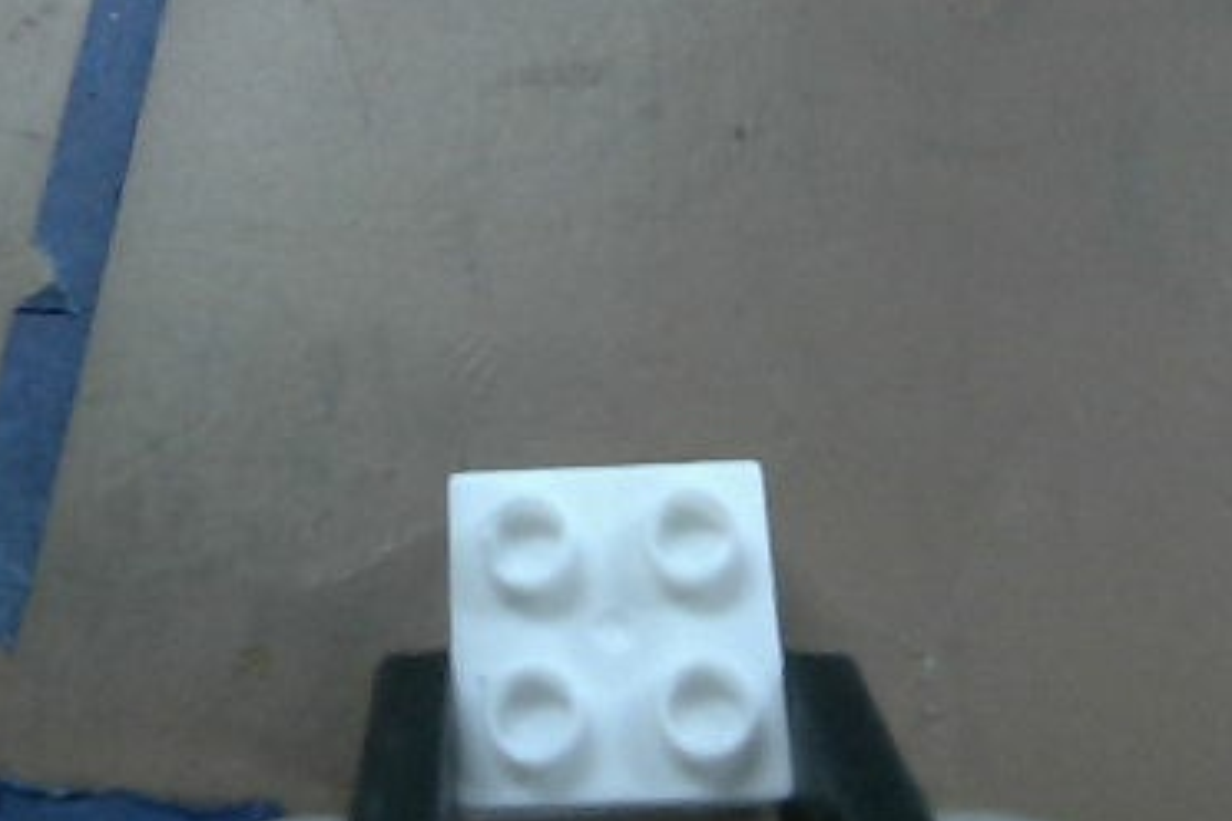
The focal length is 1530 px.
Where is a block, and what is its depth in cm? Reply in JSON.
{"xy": [617, 653], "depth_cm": 14.4}
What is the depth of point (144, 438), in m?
0.180
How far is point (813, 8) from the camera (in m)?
0.197
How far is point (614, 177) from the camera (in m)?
0.189
